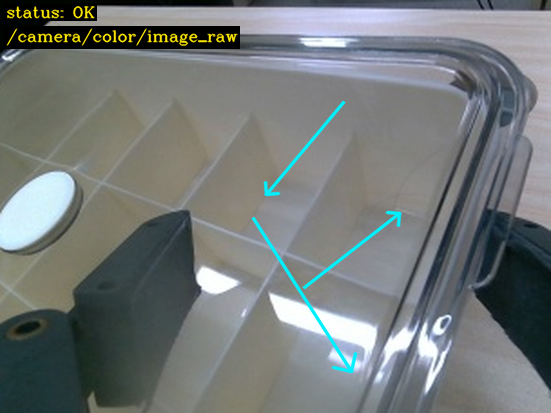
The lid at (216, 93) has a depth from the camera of 20.2 centimeters.
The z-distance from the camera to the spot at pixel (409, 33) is 27.5 centimeters.
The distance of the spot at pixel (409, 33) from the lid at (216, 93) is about 15.9 centimeters.
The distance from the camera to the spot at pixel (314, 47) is 16.5 centimeters.
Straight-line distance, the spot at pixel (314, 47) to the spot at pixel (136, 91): 12.6 centimeters.
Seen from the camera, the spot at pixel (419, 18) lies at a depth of 28.1 centimeters.
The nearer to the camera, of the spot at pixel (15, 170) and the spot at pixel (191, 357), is the spot at pixel (191, 357).
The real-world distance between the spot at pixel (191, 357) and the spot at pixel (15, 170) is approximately 18.4 centimeters.
